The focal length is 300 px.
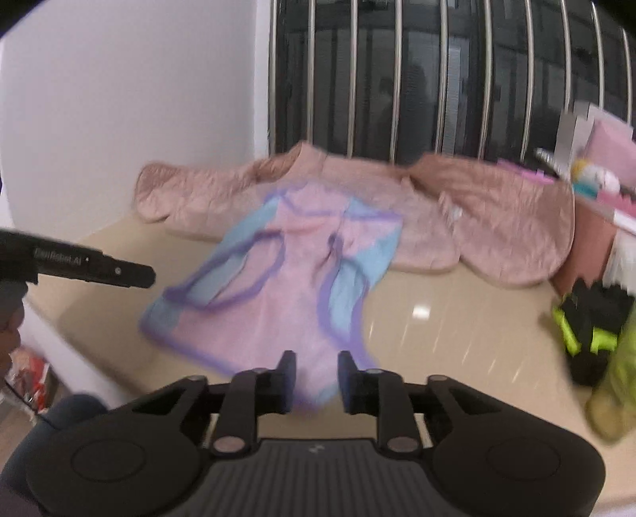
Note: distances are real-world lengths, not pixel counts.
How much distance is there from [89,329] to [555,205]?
656 millimetres

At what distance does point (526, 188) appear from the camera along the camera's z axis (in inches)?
18.35

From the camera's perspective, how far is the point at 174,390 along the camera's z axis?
78mm

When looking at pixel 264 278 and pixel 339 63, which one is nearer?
pixel 264 278

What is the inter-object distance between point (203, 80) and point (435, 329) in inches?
35.02

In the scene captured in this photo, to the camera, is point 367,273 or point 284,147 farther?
point 284,147

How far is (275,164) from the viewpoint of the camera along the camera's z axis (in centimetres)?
77.6

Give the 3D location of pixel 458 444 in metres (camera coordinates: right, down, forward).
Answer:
(0.030, 0.033, 0.052)

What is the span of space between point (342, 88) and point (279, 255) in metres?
0.698

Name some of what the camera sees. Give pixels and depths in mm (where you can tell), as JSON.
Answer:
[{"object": "pink quilted jacket", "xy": [497, 223], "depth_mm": 509}, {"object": "barred window", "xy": [437, 80]}]

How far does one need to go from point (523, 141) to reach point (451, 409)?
0.904 meters

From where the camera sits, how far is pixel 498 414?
6.0 cm

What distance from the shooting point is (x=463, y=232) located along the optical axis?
466mm

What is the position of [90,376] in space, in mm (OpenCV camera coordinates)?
(-220, 85, 213)

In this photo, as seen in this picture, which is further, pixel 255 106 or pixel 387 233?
pixel 255 106

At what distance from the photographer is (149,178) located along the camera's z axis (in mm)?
615

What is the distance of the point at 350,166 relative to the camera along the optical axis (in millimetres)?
816

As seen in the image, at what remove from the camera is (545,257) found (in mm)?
343
